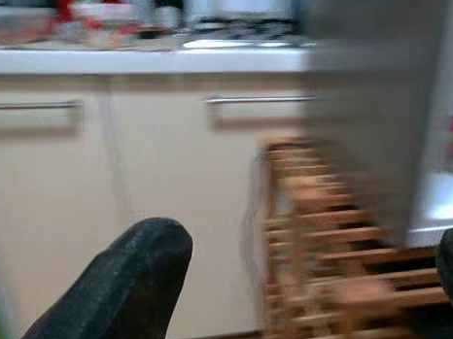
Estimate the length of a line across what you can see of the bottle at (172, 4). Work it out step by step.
True size ≈ 8.0 cm
Edge pixels: (154, 4), (185, 4)
Size in the image = 185 - 154 = 31 px
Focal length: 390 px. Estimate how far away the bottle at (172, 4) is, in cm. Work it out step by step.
Distance from the camera = focal length * true size / size in the image = 390 * 8.0 / 31 = 100.6 cm
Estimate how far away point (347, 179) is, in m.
0.563
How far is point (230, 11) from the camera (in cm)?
96.8
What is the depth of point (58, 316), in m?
0.060
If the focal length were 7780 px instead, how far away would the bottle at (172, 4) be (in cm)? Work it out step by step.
Distance from the camera = focal length * true size / size in the image = 7780 * 8.0 / 31 = 2007.7 cm
